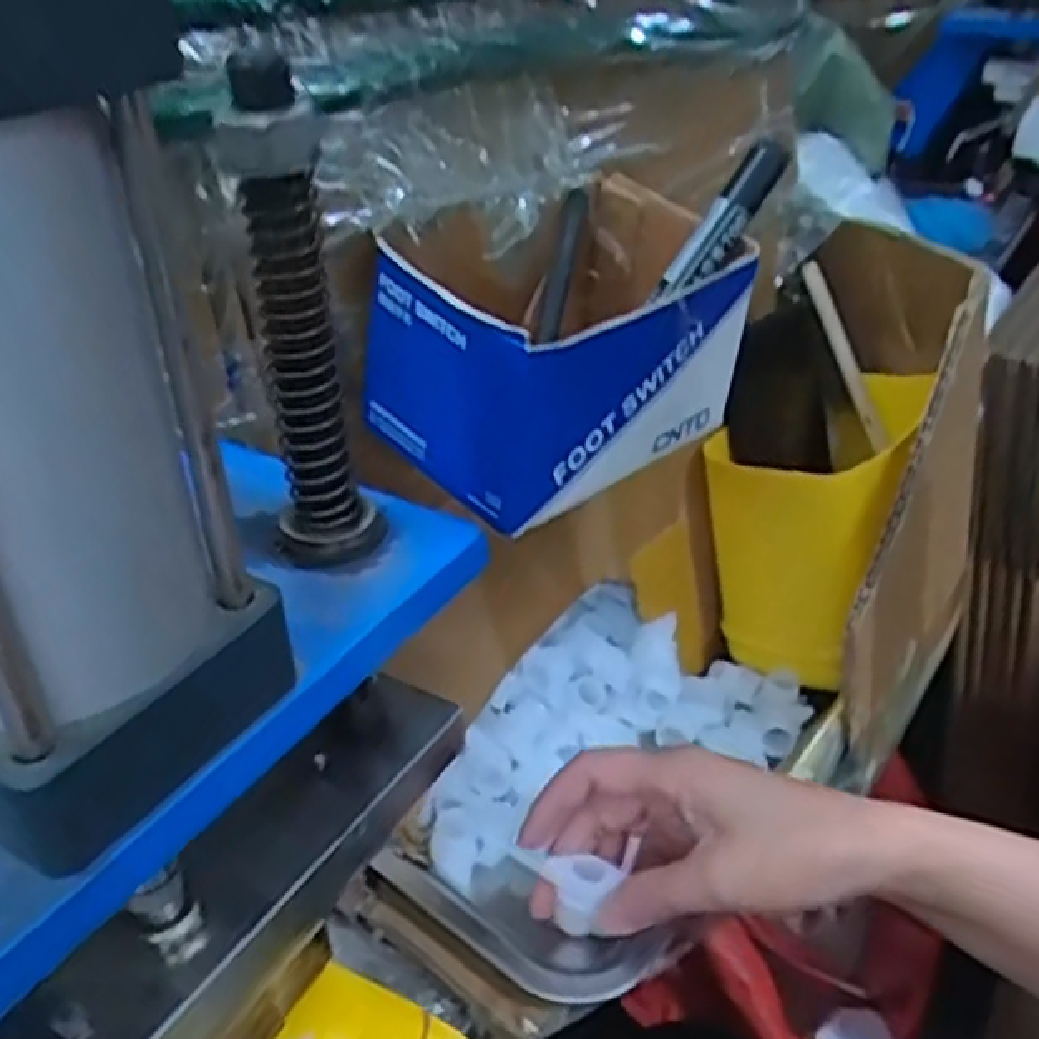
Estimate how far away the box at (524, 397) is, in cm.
36.9
